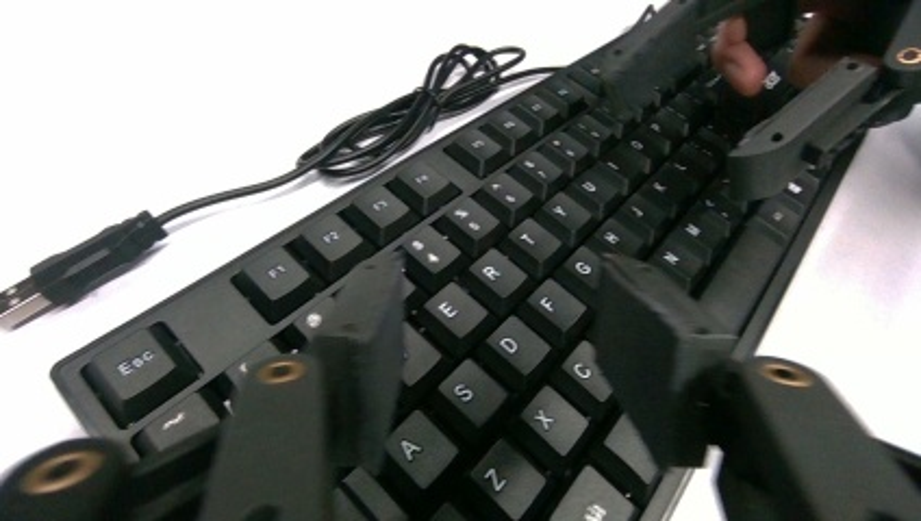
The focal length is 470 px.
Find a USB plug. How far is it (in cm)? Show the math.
Location: (81, 268)
Endpoints: (68, 250), (88, 289)
Size in pixels = √((88 - 68)² + (289 - 250)²) = 44 px
True size ≈ 1.2 cm
Depth = focal length · true size / size in pixels = 470 · 1.2 / 44 = 12.8 cm
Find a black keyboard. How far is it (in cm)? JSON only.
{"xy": [563, 183], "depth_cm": 17.6}
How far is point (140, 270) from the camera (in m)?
0.147
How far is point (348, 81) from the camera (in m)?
0.223
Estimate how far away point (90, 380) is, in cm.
10.8
